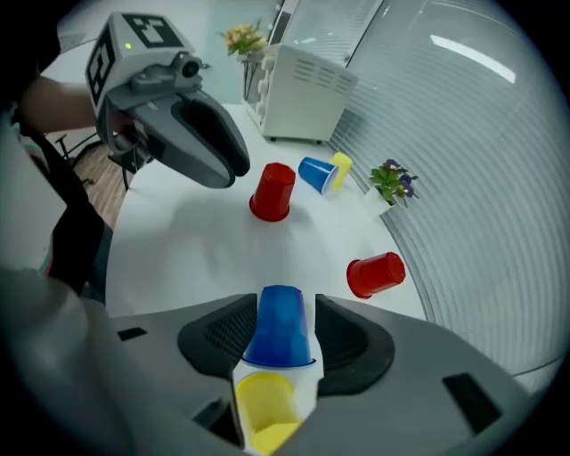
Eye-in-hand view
Estimate the distance that separates the point at 256,185 and the point at 226,169. Give it in inches.
I get 6.7 inches.

Estimate the distance that separates the point at 206,183 and the point at 403,299. Give it in inches.
I get 15.9 inches.

Estimate the distance that separates the point at 370,142 and the point at 279,202. Give it in inches.
I get 15.9 inches.

Give me the range from the camera to the point at 279,202. Give it in inches.
It's about 7.7 inches away.

Report the depth value at the point at 288,240. Give it in inches.
8.5 inches from the camera.

Does the point at 256,185 or the point at 370,142 sit farther from the camera?
The point at 370,142, by depth.

Is the point at 226,169 in excess of 2 inches from the lens? Reply YES or NO.
YES.

Which sits further from the lens, the point at 403,299 or the point at 206,183?
My answer is the point at 403,299.

